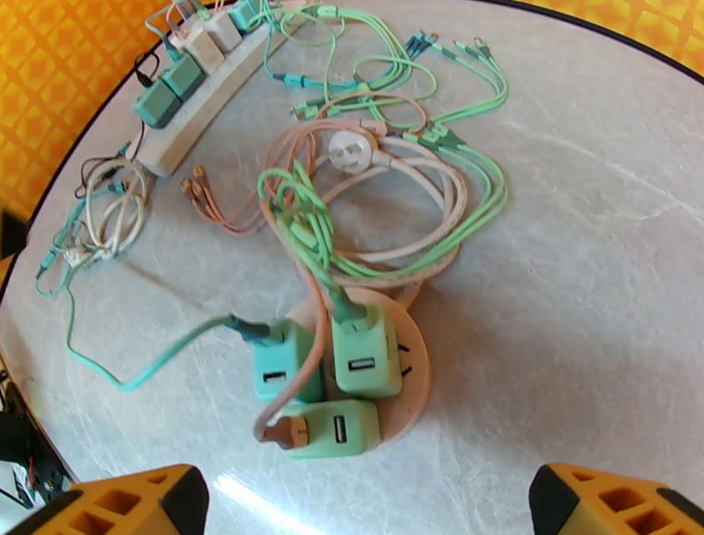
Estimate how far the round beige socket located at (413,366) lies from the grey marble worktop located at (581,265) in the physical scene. 14 centimetres.
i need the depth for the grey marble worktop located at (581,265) 23 centimetres.
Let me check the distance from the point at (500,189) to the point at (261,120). 24 centimetres.
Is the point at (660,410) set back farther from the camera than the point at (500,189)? No.
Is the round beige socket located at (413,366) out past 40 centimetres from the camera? No.
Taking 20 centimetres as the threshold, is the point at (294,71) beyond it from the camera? Yes.
